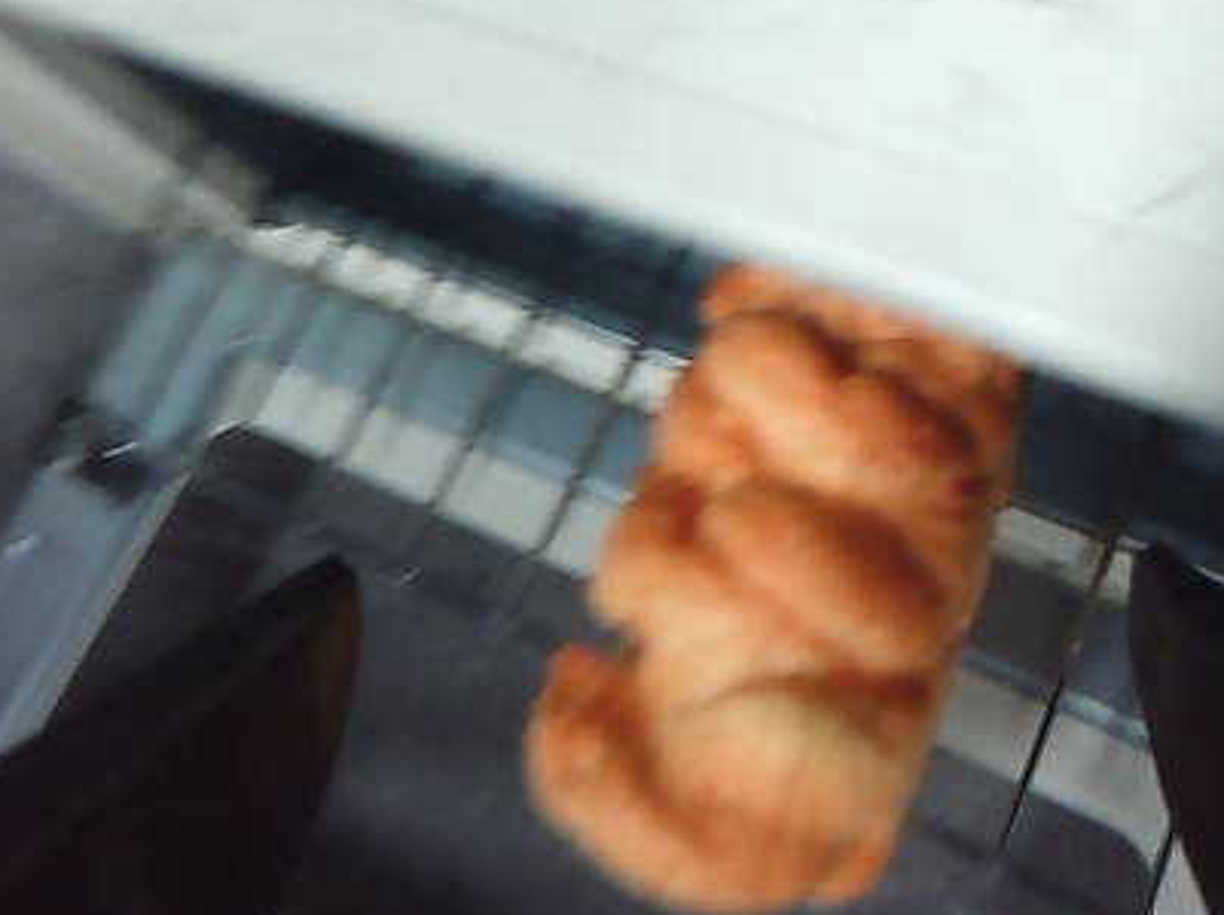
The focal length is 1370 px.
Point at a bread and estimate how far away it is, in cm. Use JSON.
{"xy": [795, 562], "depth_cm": 18.7}
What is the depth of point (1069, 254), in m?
0.11
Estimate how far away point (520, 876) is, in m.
0.30
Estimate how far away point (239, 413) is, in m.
0.35
